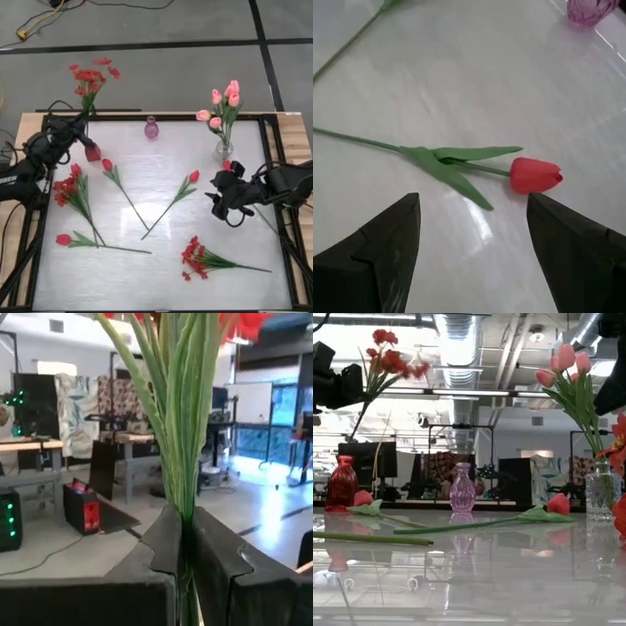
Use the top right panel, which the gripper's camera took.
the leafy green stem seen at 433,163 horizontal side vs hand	left
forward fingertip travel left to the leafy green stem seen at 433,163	158 mm
